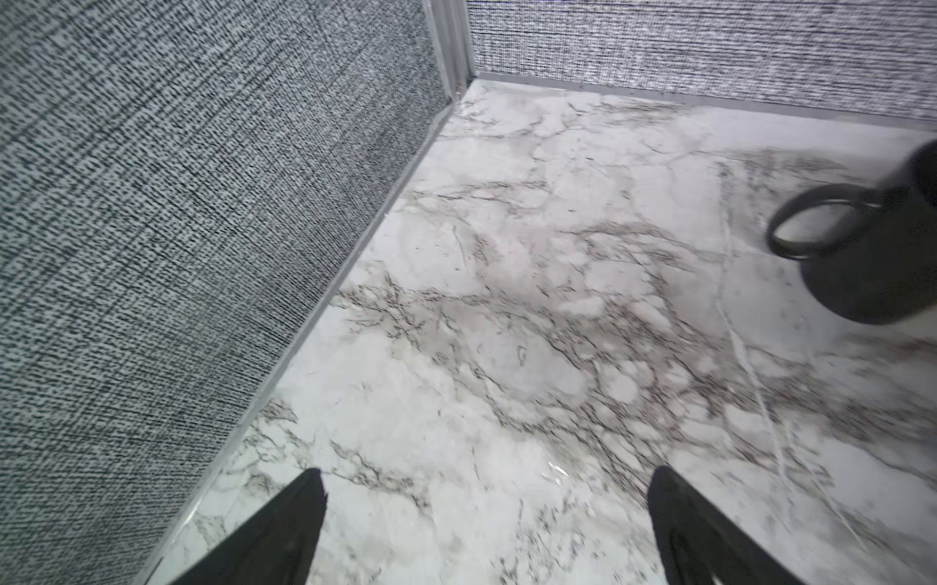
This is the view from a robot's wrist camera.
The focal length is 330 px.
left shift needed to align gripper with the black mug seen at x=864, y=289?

No

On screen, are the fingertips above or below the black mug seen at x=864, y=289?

Below

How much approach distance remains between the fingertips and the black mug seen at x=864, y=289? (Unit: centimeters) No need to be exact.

14 cm

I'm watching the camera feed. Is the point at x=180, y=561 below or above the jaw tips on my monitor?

Below

